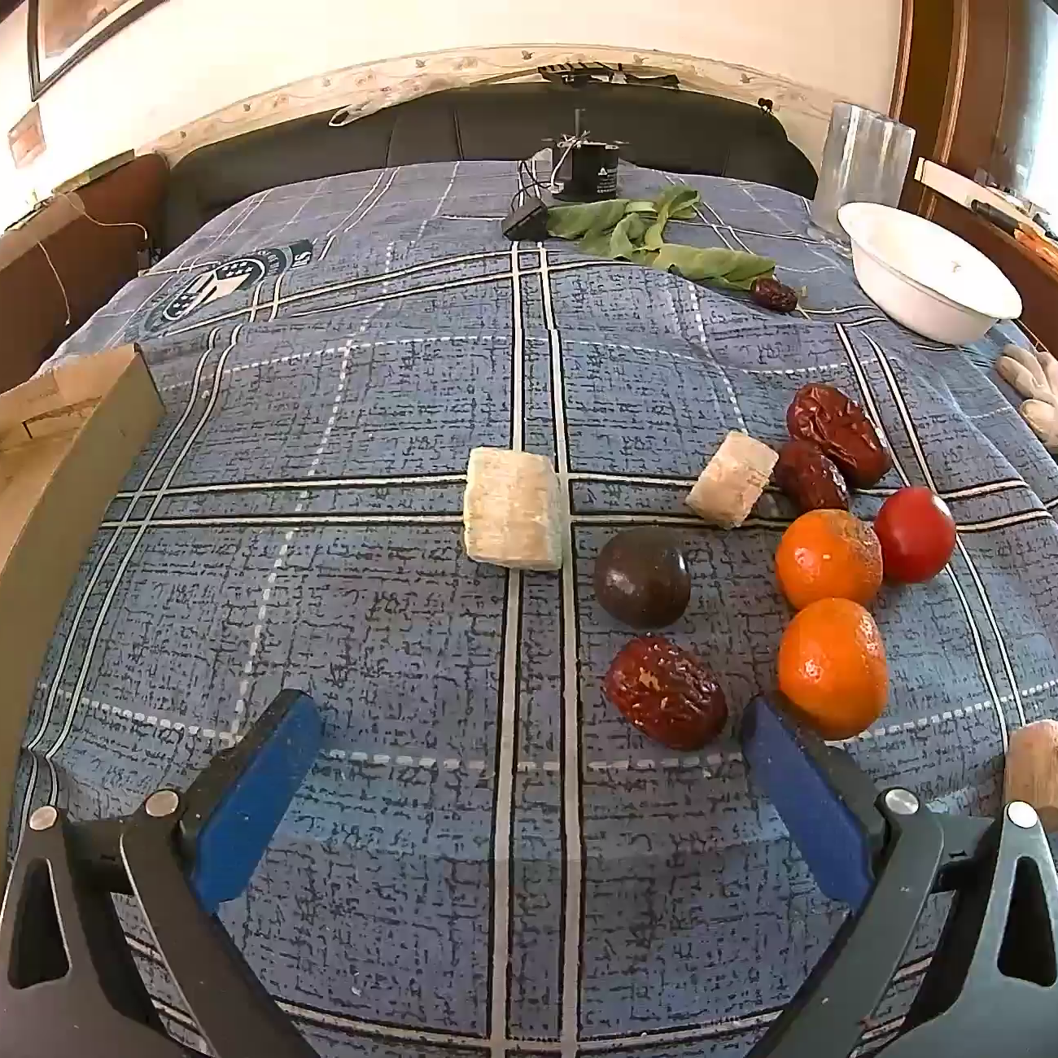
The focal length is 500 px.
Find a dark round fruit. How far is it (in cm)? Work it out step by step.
Position in the image: (640, 570)
Edges: (594, 577), (689, 577)
Size in pixels = 689 - 594 = 95 px
Actual size ≈ 2.4 cm
Depth = focal length * actual size / size in pixels = 500 * 2.4 / 95 = 12.6 cm
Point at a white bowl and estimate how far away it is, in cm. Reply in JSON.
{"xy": [907, 288], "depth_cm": 21.4}
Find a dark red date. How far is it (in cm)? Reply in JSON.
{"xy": [654, 681], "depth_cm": 10.1}
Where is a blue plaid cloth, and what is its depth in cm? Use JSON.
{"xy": [491, 868], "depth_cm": 9.1}
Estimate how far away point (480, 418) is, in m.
0.175
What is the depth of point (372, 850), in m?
0.092
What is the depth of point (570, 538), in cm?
14.5
